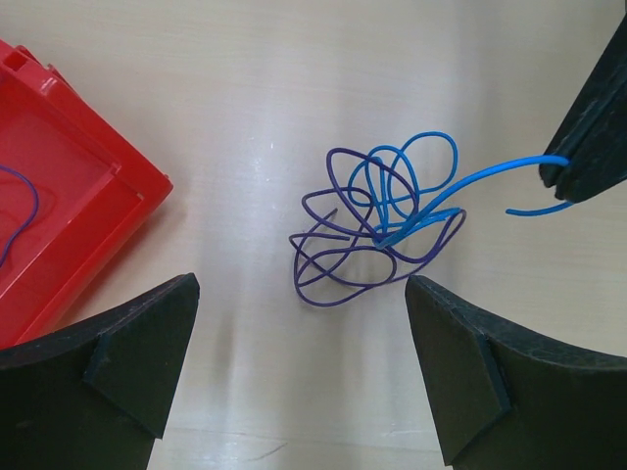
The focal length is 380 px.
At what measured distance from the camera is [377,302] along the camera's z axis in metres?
0.218

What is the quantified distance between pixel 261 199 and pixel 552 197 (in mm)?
180

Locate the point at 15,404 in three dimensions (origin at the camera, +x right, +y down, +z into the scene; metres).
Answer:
(-0.049, 0.027, 0.062)

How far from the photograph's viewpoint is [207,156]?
0.746 feet

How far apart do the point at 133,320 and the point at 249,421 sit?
12.5 centimetres

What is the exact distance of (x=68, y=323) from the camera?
8.00 inches

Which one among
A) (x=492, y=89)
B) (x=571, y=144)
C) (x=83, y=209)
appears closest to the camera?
(x=571, y=144)

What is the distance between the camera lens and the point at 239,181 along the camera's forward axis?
0.226m

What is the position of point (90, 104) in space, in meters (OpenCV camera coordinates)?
(-0.136, -0.082, 0.229)

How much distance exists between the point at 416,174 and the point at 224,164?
0.381 ft

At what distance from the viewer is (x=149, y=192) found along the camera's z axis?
18.9cm

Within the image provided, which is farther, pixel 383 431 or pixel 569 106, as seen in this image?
pixel 569 106

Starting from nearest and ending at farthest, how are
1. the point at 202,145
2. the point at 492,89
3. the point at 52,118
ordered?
1. the point at 52,118
2. the point at 202,145
3. the point at 492,89

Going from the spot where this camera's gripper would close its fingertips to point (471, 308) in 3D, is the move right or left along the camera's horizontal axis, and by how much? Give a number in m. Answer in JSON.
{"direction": "right", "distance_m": 0.049}

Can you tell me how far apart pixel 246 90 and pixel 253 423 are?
7.61 inches

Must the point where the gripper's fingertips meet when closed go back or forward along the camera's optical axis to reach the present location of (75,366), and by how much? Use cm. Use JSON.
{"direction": "back", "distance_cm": 7.3}

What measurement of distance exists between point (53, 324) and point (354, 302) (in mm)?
151

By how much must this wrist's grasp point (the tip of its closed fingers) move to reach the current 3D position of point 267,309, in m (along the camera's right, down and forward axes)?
(-0.021, 0.022, 0.063)

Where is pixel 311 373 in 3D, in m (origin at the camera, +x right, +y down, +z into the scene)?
(-0.003, 0.072, 0.207)

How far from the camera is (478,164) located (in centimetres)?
23.8

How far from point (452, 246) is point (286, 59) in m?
0.156

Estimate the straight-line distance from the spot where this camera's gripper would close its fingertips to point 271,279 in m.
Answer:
0.069

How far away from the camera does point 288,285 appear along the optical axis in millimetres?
216

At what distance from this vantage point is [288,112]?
0.237m

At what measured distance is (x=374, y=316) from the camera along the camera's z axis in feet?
0.708

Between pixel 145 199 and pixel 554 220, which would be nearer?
pixel 145 199

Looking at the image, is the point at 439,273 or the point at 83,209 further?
the point at 439,273
